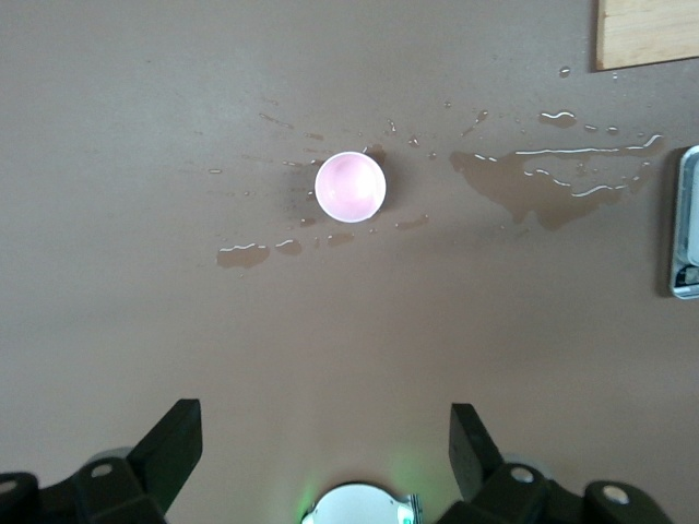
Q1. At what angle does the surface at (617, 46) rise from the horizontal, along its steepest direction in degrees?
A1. 2

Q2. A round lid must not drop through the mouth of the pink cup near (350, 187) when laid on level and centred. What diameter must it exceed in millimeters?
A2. 68

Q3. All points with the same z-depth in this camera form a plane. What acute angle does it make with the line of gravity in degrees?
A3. 72

